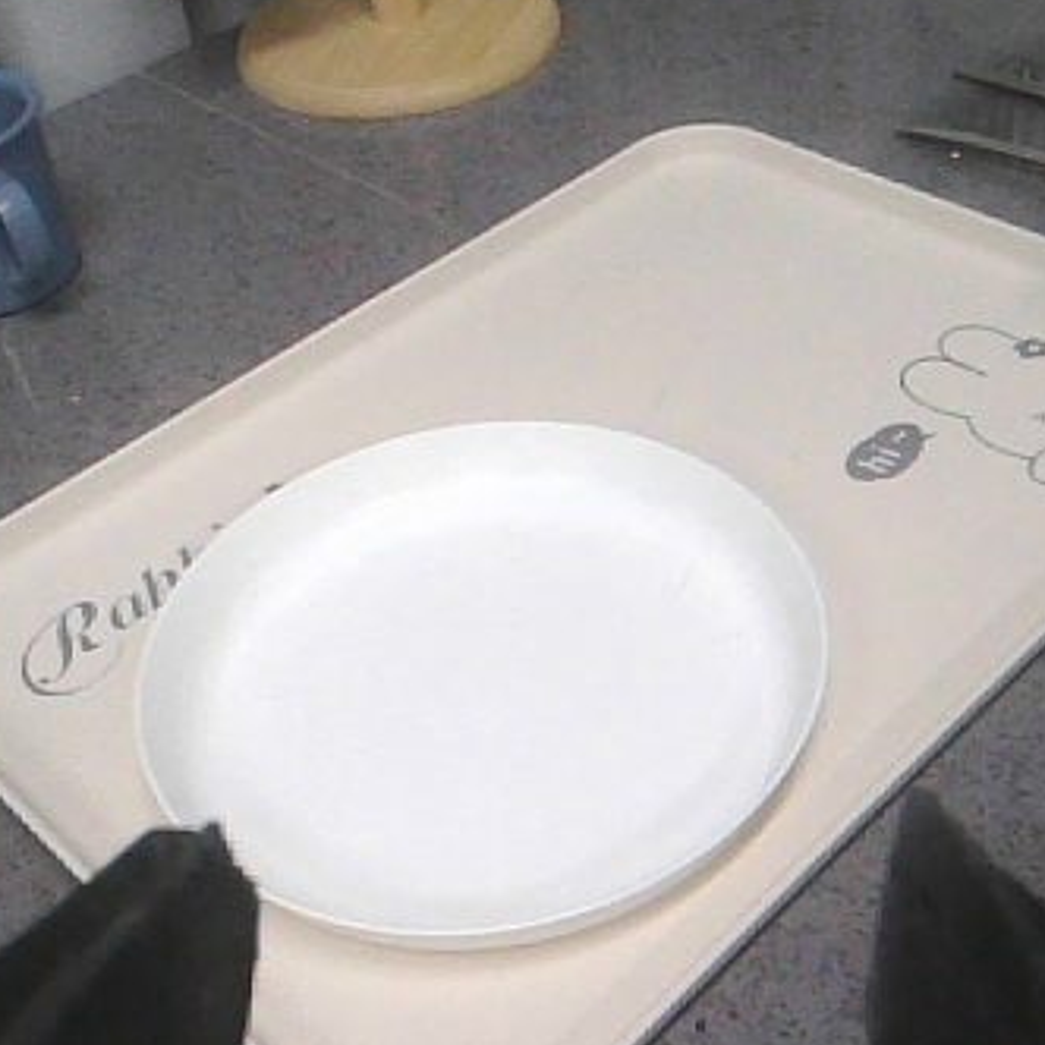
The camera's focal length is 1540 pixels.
the white plate at (492,672) breadth: 18.4 centimetres
